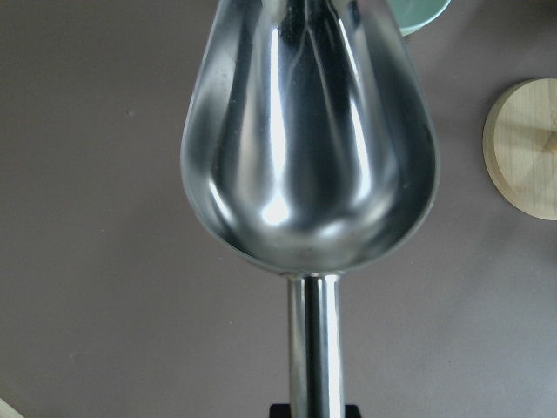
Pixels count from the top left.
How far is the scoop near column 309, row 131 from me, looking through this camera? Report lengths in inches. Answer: 5.6
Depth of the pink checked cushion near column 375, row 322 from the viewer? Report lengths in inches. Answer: Pink checked cushion not visible.
